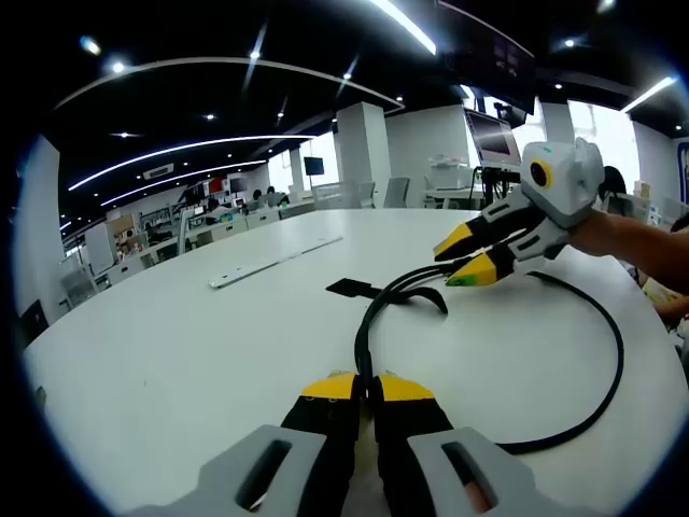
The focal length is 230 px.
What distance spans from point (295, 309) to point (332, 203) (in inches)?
81.51

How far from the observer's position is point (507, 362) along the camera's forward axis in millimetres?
118

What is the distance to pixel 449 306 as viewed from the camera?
0.638ft

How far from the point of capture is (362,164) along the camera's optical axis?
12.024 feet

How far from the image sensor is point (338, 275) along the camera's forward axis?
29.9 centimetres

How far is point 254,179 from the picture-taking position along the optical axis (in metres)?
5.628

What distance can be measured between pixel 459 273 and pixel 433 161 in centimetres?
222.3

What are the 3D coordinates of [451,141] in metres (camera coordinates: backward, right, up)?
(-3.760, 1.758, 2.452)

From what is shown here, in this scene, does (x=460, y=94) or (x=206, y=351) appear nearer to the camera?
(x=206, y=351)

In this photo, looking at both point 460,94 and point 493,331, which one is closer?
point 493,331

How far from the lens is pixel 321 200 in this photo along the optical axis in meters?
2.101

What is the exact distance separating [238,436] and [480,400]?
13.8 centimetres

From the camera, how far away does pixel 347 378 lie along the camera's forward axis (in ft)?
0.323

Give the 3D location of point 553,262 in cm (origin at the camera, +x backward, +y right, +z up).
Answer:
(-24.1, 27.5, 0.5)

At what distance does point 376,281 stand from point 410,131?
4.997m

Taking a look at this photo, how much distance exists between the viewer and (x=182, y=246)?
740 millimetres

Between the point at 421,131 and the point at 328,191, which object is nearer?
the point at 328,191

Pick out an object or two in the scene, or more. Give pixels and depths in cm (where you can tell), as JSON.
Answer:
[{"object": "white table", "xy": [162, 355]}, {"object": "black charging cable", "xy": [612, 322]}, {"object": "long white strip", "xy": [269, 262], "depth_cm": 38.9}]
